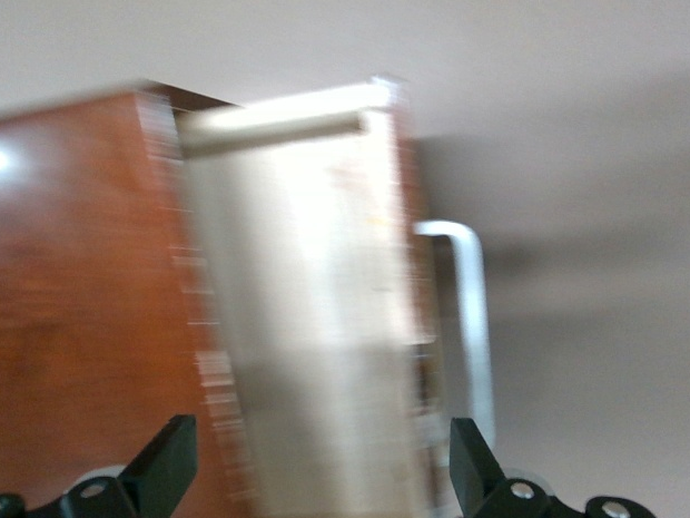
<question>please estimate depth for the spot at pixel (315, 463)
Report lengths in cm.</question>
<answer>34.0 cm</answer>
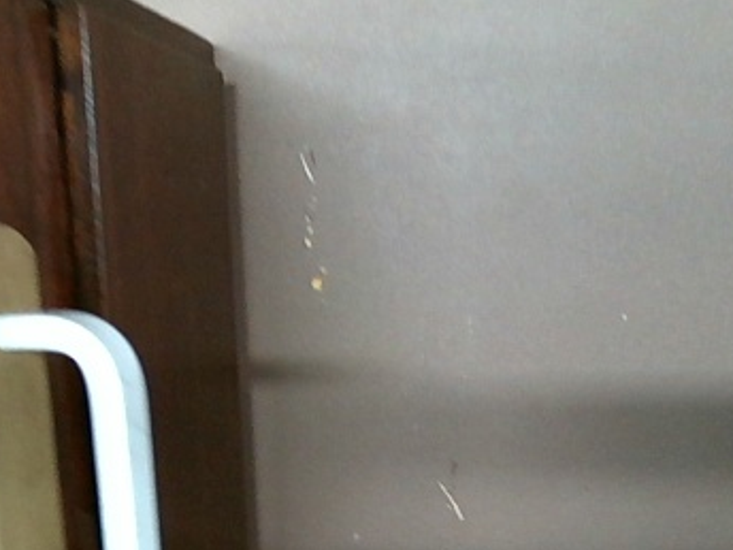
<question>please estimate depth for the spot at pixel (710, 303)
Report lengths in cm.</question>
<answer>30.0 cm</answer>
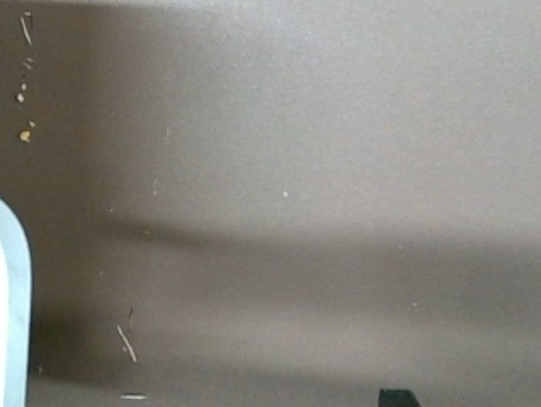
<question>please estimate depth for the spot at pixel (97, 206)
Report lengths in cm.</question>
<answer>28.2 cm</answer>
